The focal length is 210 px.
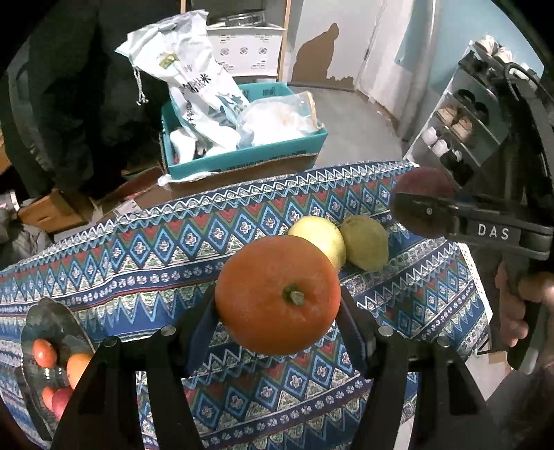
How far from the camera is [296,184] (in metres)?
0.308

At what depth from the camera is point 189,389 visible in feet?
0.558

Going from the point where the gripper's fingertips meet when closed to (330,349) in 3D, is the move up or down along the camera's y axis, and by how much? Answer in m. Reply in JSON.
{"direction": "down", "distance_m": 0.109}

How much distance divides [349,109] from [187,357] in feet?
5.163

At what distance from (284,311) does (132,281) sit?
0.703 feet

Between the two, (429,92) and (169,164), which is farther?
(429,92)

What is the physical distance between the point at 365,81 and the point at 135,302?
75.30 inches

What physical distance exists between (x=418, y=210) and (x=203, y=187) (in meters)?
0.378

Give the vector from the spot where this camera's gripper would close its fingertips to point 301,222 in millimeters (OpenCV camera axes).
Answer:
(30, -47, 117)

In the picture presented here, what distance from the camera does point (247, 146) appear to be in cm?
41.9

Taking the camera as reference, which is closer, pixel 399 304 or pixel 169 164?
pixel 399 304

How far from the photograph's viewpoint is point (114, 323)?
0.605 feet

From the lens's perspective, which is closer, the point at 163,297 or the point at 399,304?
the point at 163,297

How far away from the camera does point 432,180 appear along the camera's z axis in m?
0.142

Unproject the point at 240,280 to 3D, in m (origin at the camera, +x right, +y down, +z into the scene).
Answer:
(-0.015, 0.020, 0.089)

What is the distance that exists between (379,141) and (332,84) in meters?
0.709

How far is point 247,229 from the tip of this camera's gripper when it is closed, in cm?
15.7

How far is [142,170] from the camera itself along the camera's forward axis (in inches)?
23.23

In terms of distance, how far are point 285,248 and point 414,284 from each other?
299mm

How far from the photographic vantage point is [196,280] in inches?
9.44

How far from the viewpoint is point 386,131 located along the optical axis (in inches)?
46.00

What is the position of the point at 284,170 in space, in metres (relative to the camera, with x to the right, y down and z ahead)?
(0.019, -0.143, 0.465)

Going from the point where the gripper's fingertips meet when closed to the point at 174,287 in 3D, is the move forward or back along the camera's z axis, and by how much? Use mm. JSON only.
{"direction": "forward", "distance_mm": 96}

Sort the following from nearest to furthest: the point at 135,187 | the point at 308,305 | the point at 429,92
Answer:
1. the point at 308,305
2. the point at 135,187
3. the point at 429,92

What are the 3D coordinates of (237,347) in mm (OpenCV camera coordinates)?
(-43, 130, 214)

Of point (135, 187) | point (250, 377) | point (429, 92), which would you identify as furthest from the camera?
point (429, 92)

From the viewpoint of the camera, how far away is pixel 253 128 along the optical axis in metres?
0.412
